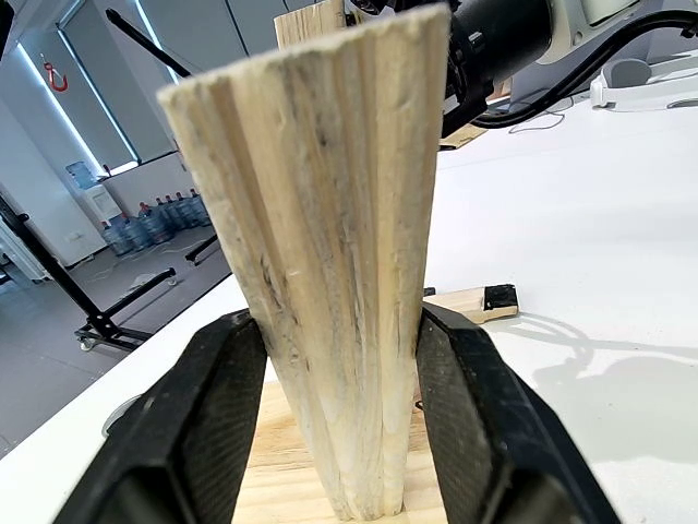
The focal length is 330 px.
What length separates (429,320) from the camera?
82 mm

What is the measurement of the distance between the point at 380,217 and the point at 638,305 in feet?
0.98

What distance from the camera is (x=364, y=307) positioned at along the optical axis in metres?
0.08

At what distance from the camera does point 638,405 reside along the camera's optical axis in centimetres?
20.3

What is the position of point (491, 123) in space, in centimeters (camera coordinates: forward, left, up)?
(23.1, -9.9, 11.2)

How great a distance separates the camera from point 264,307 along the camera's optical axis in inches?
3.12

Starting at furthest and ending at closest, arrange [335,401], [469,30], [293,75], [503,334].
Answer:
[503,334], [469,30], [335,401], [293,75]

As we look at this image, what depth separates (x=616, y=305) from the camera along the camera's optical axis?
0.885 feet

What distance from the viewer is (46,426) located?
34.9 cm

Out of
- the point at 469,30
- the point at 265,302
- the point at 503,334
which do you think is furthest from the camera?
the point at 503,334

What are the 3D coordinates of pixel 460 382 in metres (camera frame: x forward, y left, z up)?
(0.062, -0.021, -0.018)

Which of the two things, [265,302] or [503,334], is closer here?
[265,302]

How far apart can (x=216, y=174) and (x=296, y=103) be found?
0.02 metres

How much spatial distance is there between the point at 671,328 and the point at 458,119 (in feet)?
0.72

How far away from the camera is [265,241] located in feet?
0.23

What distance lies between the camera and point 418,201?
6.7cm

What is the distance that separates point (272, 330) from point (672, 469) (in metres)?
0.23

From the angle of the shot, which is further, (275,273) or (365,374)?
(365,374)

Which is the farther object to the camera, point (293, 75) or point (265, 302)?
point (265, 302)

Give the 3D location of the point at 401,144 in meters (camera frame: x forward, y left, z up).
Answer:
(0.061, -0.010, 0.026)

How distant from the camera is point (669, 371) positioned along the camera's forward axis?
0.704ft

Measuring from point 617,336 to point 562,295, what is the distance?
0.06 meters

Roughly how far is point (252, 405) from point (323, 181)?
0.06 meters
